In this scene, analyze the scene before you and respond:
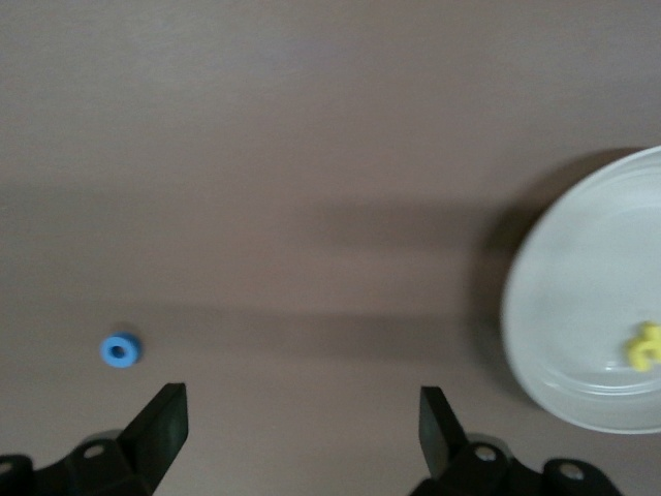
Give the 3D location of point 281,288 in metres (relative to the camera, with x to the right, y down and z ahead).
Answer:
(-0.035, 0.027, 0.273)

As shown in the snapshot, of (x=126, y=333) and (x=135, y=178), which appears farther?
(x=126, y=333)

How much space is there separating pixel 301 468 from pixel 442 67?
30.7 centimetres

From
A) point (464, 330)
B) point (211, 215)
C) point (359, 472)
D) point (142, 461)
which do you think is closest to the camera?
point (142, 461)

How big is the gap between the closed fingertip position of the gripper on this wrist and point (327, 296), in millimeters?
114

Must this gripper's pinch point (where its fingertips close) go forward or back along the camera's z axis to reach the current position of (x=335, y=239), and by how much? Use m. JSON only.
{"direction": "forward", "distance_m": 0.099}

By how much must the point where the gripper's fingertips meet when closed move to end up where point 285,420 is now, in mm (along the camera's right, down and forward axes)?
(-25, 70, 140)

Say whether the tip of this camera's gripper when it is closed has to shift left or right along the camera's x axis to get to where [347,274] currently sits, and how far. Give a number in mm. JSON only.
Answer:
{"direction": "right", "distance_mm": 21}

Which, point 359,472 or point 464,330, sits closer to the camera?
point 464,330

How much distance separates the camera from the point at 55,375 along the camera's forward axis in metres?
0.295

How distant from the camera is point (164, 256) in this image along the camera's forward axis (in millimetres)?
268

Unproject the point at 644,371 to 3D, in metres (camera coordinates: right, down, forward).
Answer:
(0.224, 0.087, 0.284)

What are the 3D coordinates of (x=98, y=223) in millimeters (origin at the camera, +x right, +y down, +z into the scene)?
(-155, -17, 262)

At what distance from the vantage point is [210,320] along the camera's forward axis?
0.281 m

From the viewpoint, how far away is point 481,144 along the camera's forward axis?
9.62 inches

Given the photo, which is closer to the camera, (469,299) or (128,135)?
(128,135)

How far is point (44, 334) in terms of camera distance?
286 mm

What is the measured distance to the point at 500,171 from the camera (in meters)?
0.249

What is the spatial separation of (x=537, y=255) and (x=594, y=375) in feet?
0.351

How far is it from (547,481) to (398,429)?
0.225 m

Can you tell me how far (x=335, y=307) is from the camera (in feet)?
0.907

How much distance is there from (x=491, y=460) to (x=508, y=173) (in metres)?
0.193

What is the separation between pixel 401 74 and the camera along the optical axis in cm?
23.4

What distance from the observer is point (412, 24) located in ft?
0.743

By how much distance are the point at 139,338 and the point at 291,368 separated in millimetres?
111

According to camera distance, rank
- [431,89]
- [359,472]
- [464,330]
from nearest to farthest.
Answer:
[431,89], [464,330], [359,472]

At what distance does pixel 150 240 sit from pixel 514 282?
0.793ft
